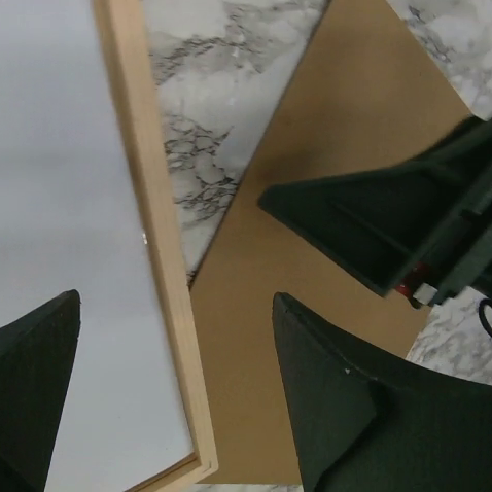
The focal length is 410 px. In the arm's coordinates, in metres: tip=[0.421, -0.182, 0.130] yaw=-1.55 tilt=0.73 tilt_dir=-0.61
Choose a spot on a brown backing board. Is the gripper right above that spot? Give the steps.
Brown backing board: pixel (367, 101)
Going straight down, the gripper lands at: (96, 232)
Error right in the image ~ 0.216 m
Error up in the image ~ 0.079 m
Image right, in the arm's axes = (cos(yaw), sin(yaw)) = (cos(-1.55), sin(-1.55)) = (0.021, -1.000)
Image up, in the arm's axes = (-sin(yaw), cos(yaw)) = (1.000, 0.021)
Move = error right * image right + error up * image up = 0.216 * (0.021, -1.000) + 0.079 * (1.000, 0.021) = (0.084, -0.214) m
Target = tip + move = (0.421, -0.182) + (0.084, -0.214) = (0.505, -0.396) m
Distance to move = sqrt(0.084**2 + (-0.214)**2) = 0.230 m
Lined up (within 0.02 m)? 0.230 >= 0.02, so no
